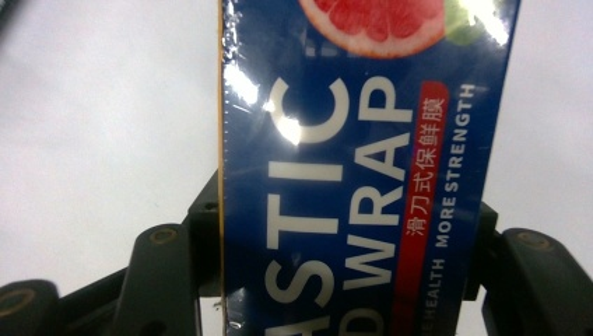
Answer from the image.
> Along the viewing direction, how far away is the glossy plastic wrap box near column 364, row 174 (inches)? Reply in plain English. Don't guess: give NOT_FOUND if it isn't shown.
I'd say 2.1 inches.
